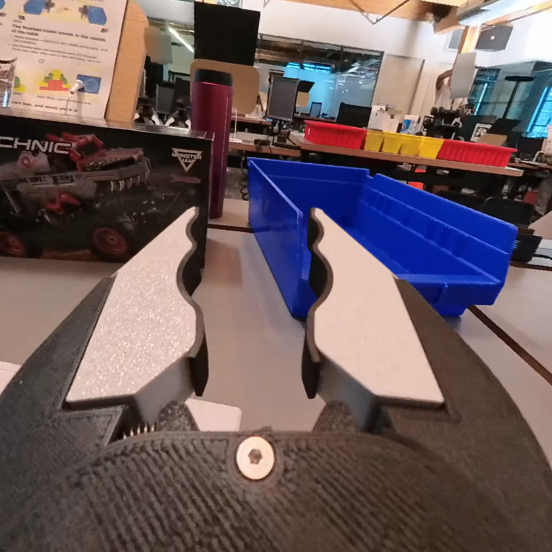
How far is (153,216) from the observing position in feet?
1.025

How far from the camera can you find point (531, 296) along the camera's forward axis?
43.4cm

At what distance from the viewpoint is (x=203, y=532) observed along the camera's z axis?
47 millimetres

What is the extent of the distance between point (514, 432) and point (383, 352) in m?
0.025

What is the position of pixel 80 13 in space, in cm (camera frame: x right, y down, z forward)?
(-25.8, -34.8, 35.5)

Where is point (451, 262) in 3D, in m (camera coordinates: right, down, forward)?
(0.191, -0.022, 0.362)

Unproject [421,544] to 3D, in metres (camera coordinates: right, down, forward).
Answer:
(0.019, 0.034, 0.048)

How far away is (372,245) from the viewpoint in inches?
19.50

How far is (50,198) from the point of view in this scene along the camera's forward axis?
286 mm

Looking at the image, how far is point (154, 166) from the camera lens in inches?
11.33

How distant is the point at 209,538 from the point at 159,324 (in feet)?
0.142

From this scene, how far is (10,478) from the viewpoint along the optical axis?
52mm

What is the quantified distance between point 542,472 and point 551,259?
2.188 feet

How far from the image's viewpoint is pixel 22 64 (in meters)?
0.349

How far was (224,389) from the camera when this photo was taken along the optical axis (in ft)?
0.711
